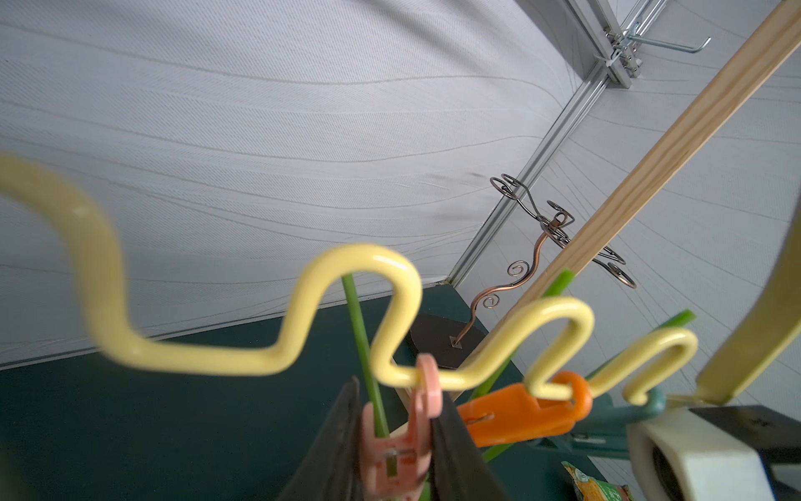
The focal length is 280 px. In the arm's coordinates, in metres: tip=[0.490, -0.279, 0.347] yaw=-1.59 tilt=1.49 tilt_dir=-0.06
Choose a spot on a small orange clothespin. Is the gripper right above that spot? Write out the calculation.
Small orange clothespin: pixel (410, 447)
Where the gripper would land: (397, 401)
Gap right in the picture ≈ 0.002 m
Gap up in the picture ≈ -0.015 m
Picture right, in the arm's axes = (cos(yaw), sin(yaw)) = (cos(-1.59), sin(-1.59)) = (-0.019, -1.000)
Picture up, in the arm's axes = (-sin(yaw), cos(yaw)) = (1.000, -0.019)
Move = gap right × picture right + gap up × picture up = 0.002 × (-0.019, -1.000) + (-0.015) × (1.000, -0.019) = (-0.015, -0.002) m
Target = tip + move = (0.490, -0.279) + (-0.015, -0.002) = (0.475, -0.281) m
Distance to move = √((-0.015)² + (-0.002)²) = 0.015 m
Lined up (within 0.02 m)? 0.015 < 0.02, so yes
